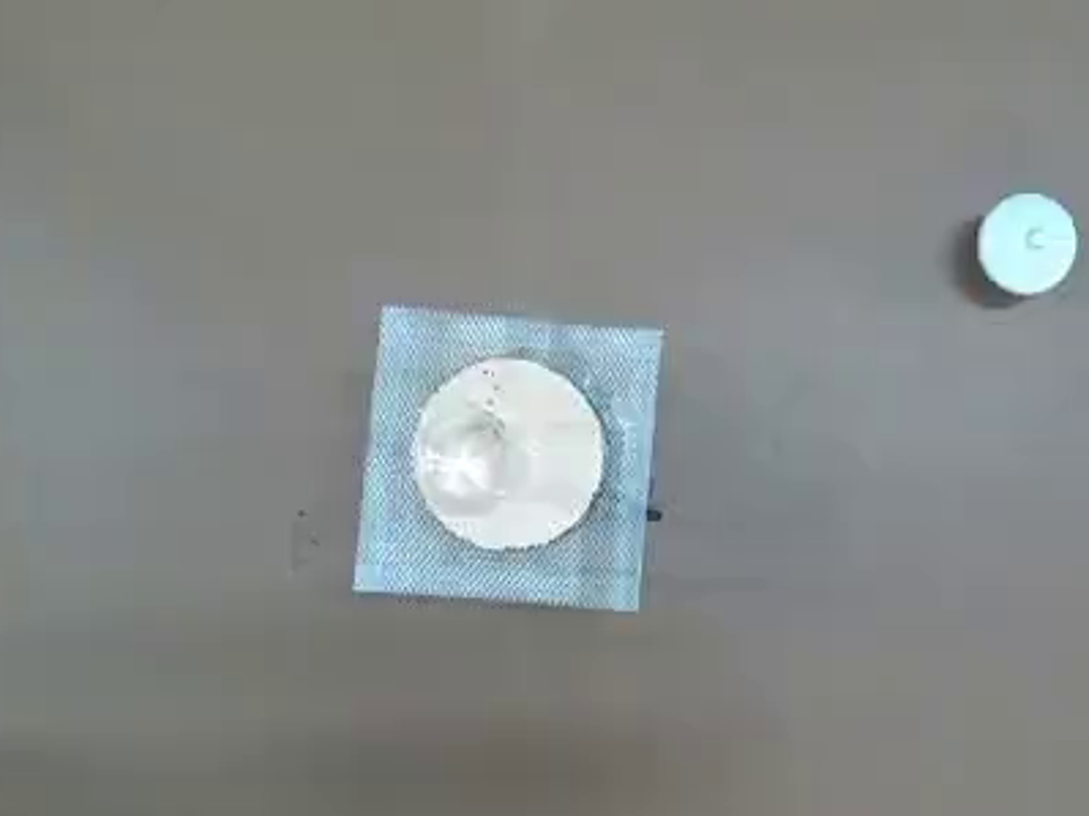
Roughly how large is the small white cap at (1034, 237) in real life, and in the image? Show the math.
Real size ≈ 5.3 cm
Endpoints: (992, 280), (1064, 209)
Apparent size = √((1064 - 992)² + (280 - 209)²) = 101 px
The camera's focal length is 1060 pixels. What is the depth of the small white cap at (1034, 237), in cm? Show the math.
Depth = focal length · real size / apparent size = 1060 · 5.3 / 101 = 55.6 cm
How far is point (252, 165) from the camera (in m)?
0.590
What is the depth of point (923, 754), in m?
0.602
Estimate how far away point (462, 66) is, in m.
0.589
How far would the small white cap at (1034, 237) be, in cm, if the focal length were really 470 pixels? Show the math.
Depth = focal length · real size / apparent size = 470 · 5.3 / 101 = 24.7 cm
